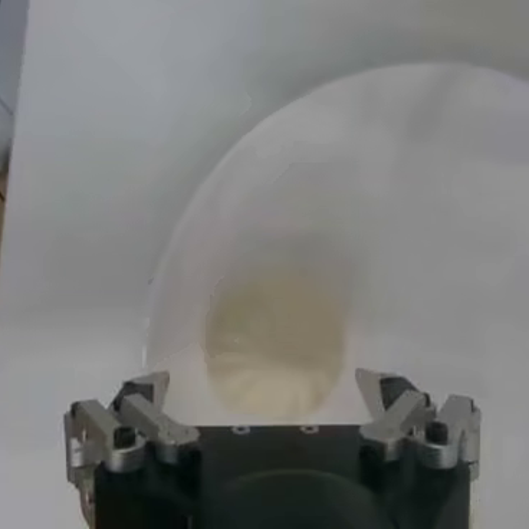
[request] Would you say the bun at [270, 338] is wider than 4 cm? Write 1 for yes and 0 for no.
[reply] 1
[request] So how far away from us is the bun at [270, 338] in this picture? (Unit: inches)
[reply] 11 in
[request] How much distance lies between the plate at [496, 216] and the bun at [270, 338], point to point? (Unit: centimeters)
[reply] 15 cm
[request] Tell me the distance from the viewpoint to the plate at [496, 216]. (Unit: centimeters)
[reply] 28 cm
